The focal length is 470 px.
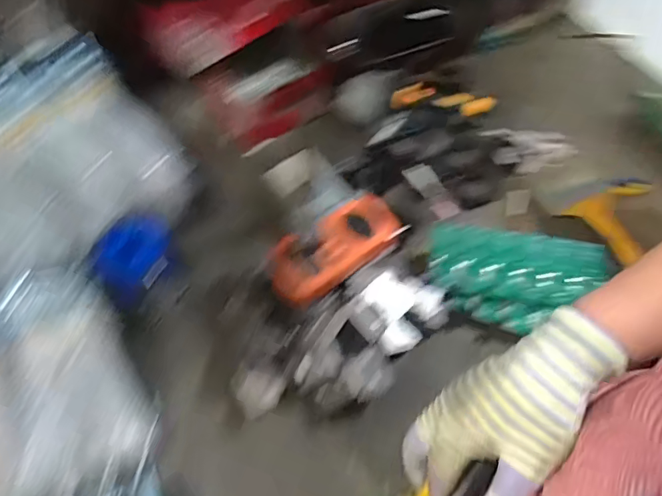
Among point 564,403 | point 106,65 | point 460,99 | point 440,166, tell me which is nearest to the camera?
point 564,403

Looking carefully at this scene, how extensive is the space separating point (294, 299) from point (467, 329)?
0.193 meters

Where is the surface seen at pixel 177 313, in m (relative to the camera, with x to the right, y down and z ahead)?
(-0.167, 0.071, 0.518)

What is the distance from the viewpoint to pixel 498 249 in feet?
1.809

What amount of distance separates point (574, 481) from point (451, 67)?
0.647 metres

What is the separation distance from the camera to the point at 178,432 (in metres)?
0.526

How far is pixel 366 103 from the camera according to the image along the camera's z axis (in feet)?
2.085

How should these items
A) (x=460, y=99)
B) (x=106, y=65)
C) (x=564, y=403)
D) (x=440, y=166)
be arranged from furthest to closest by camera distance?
(x=440, y=166) > (x=460, y=99) > (x=106, y=65) > (x=564, y=403)

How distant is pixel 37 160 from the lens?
428mm

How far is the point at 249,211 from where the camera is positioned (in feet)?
1.892

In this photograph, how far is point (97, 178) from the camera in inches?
18.13

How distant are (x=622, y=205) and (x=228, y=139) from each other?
0.536 m

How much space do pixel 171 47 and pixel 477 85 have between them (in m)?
0.474

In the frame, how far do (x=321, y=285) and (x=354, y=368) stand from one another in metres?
0.090

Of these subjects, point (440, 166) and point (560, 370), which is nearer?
point (560, 370)

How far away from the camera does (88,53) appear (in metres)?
0.437

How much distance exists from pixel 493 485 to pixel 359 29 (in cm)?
73.1

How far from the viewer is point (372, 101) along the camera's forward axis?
2.069 ft

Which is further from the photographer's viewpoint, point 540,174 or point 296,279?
point 540,174

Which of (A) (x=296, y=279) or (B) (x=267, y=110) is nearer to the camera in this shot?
(A) (x=296, y=279)

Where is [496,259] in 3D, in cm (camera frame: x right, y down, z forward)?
(19.1, 1.3, 54.7)

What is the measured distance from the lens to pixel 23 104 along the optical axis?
413 mm

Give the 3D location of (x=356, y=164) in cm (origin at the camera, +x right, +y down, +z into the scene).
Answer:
(3.2, -10.7, 60.5)
